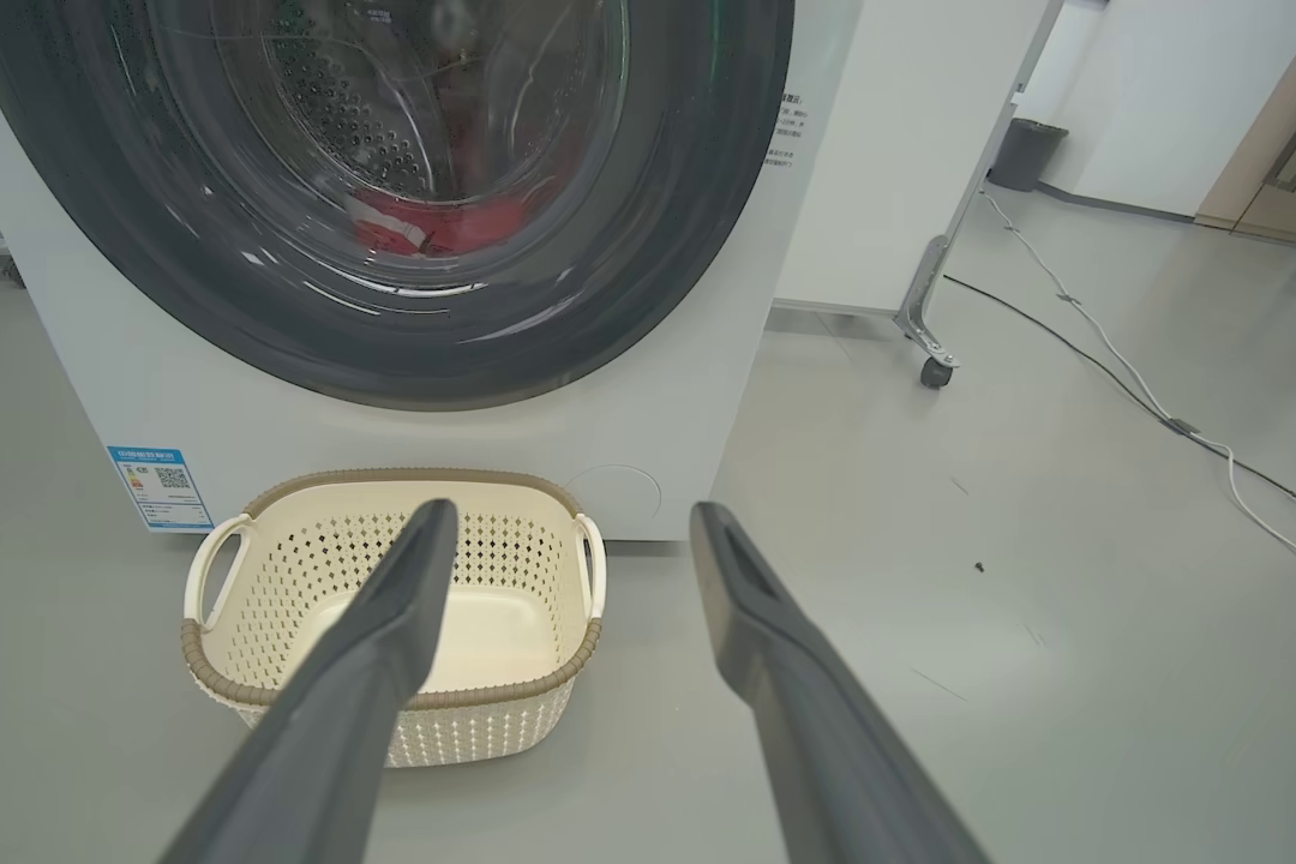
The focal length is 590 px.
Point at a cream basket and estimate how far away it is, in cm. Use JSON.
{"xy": [321, 526], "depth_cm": 54.3}
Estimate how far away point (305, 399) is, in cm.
50.6
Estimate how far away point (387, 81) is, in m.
0.413
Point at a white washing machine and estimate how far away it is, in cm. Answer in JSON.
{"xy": [395, 223], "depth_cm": 47.4}
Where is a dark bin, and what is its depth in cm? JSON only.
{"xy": [1030, 145], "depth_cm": 256.2}
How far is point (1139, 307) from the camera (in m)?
1.644
